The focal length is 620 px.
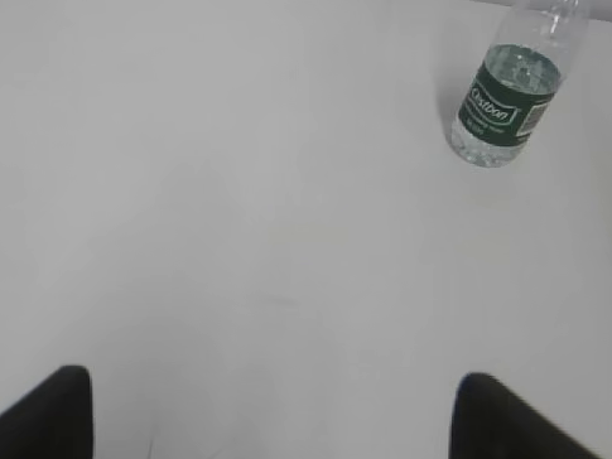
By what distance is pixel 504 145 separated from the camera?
0.48m

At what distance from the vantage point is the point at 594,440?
0.37m

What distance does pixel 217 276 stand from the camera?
40.4cm

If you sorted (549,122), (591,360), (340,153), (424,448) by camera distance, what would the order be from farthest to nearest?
(549,122) > (340,153) > (591,360) > (424,448)

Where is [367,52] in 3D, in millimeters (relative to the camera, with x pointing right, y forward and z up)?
(59, 604, 170)

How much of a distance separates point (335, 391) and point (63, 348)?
0.526ft

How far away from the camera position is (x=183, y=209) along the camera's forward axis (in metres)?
0.44

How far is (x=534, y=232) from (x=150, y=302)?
283 mm

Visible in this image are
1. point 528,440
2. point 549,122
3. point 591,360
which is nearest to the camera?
point 528,440

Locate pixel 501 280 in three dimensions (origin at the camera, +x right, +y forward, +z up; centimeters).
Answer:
(13.4, 43.8, -3.5)

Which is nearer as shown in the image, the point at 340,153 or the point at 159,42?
the point at 340,153

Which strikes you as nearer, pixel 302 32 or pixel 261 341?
pixel 261 341

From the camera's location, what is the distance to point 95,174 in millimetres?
448

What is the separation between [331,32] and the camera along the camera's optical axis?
0.62m

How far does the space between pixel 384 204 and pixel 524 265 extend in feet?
0.35

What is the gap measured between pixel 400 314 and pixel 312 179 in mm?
130

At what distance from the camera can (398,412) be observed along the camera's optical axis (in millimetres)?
361

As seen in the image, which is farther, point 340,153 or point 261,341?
point 340,153

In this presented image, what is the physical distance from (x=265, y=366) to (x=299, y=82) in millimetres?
285

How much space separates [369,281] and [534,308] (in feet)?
0.36

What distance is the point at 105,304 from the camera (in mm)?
379

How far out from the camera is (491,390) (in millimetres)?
111

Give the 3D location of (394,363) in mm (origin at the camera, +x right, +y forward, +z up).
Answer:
(54, 382, -82)
